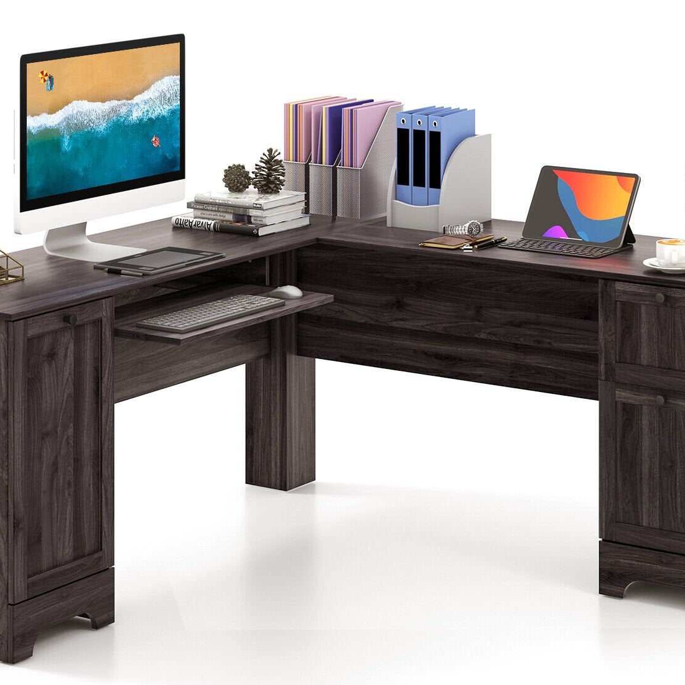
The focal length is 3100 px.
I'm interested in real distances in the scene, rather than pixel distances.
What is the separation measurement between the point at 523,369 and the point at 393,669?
5.25 ft

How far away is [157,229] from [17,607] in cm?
204

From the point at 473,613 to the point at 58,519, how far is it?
1.23 m

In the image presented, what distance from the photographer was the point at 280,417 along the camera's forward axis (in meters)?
10.2

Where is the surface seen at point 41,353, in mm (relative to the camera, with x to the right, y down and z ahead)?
(-756, 27, 7795)

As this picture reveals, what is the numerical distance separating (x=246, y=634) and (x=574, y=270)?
1393mm

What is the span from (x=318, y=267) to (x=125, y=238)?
71cm

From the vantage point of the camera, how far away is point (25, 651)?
7.94 meters

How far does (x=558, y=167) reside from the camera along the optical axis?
30.2ft

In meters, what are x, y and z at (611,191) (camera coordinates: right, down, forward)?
(0.79, -0.44, 9.07)

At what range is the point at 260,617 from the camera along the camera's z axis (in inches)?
334

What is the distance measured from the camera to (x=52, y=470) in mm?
7932

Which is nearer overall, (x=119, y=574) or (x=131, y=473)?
(x=119, y=574)

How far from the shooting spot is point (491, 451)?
35.9ft

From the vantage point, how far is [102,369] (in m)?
8.09

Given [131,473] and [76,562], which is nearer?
[76,562]

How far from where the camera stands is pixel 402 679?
7761 millimetres

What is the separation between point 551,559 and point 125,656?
1.67 meters

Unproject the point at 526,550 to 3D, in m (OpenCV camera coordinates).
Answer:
(0.55, 0.63, 9.30)

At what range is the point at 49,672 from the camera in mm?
7837
